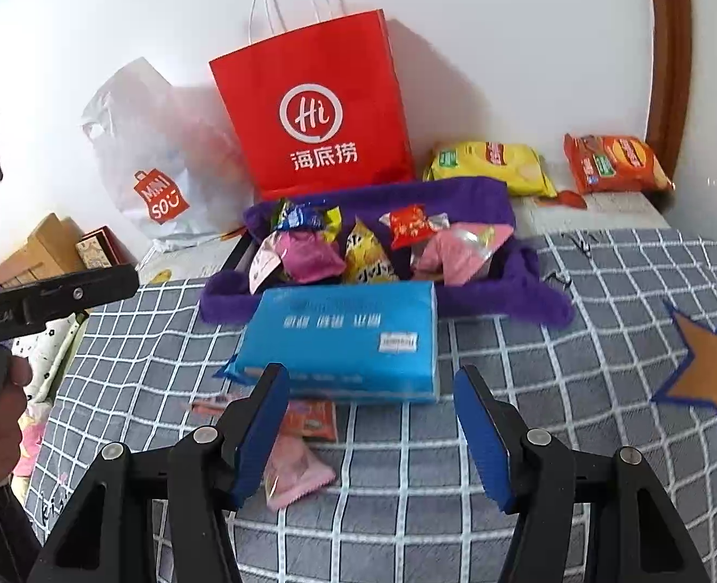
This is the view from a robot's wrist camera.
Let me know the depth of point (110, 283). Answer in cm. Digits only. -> 13.6
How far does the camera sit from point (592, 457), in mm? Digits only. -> 62
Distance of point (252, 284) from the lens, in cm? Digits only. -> 37.6
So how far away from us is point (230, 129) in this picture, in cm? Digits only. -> 48.7
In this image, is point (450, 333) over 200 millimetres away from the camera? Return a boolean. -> True
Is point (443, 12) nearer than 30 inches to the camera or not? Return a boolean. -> True
